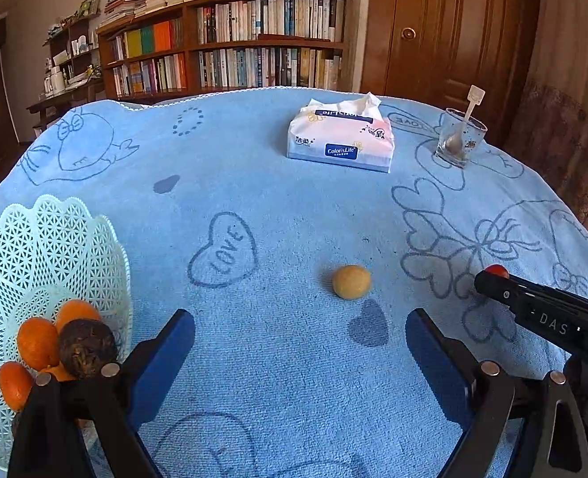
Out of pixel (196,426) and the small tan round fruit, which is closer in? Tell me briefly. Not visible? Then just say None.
Pixel (196,426) sits closer.
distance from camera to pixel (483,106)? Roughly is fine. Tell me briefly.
Approximately 101 centimetres.
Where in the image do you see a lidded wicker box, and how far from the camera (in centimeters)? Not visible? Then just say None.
None
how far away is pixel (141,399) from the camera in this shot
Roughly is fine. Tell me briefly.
I'd say 6 centimetres.
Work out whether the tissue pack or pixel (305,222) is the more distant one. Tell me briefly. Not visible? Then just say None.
My answer is the tissue pack.
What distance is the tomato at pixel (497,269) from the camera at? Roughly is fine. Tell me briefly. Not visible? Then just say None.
Estimated at 18 centimetres.
